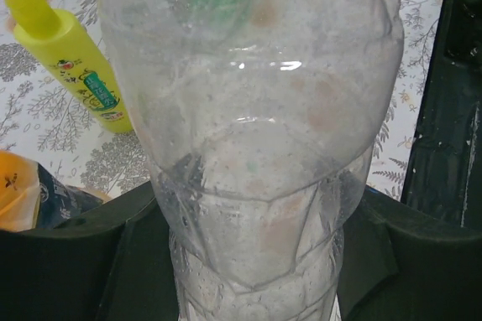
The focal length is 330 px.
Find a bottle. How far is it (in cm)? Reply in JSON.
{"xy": [51, 33], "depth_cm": 22.8}
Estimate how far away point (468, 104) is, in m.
0.418
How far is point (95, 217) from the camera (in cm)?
7.9
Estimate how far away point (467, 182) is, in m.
0.377
